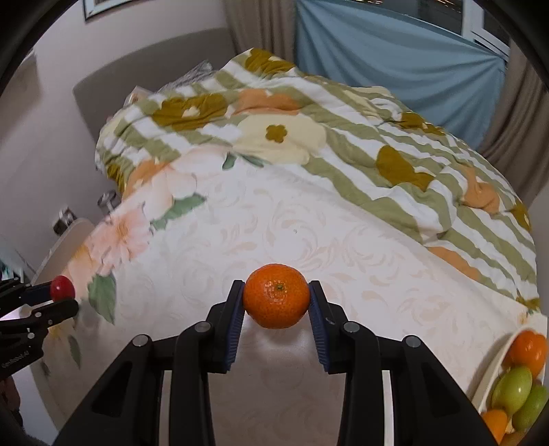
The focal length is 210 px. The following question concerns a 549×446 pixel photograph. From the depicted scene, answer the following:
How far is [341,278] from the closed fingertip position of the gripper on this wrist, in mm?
69

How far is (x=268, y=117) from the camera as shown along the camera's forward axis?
1.983ft

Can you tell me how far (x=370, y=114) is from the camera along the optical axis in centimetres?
67.7

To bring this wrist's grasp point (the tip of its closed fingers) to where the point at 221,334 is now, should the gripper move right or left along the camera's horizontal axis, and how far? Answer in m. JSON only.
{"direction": "left", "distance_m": 0.021}

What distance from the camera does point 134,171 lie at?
0.60m

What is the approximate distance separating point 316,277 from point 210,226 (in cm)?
11.4

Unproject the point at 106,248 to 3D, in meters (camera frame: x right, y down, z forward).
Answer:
(-0.205, 0.016, 0.196)

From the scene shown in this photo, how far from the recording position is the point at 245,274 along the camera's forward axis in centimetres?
17.6

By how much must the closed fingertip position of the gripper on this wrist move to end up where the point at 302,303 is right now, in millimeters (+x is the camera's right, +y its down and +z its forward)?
(13, -2, -28)

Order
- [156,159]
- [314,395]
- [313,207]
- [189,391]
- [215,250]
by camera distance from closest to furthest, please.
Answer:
[189,391] → [314,395] → [215,250] → [313,207] → [156,159]

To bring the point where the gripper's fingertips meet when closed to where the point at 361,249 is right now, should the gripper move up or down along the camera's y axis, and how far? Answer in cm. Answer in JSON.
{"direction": "up", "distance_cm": 2.3}

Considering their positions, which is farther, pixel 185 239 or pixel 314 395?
pixel 185 239

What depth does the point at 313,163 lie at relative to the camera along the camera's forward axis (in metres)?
0.54

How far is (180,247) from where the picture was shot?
0.634 feet

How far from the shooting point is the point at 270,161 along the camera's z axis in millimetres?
546

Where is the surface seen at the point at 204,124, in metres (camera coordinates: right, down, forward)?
(-0.280, -0.437, 0.720)

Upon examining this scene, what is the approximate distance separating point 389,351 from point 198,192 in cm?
23.7

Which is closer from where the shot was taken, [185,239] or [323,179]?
[185,239]

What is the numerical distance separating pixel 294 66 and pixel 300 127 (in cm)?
41.7

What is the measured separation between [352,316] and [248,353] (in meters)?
0.09

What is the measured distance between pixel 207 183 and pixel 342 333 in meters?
0.23

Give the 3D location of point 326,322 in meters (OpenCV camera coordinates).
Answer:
(0.021, 0.035, 0.077)

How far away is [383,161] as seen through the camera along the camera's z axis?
0.49 metres

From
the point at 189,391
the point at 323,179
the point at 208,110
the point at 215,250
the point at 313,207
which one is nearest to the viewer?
the point at 189,391

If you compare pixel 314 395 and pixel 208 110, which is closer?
pixel 314 395

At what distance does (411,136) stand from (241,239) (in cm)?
82.0

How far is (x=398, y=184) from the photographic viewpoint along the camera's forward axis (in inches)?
17.02
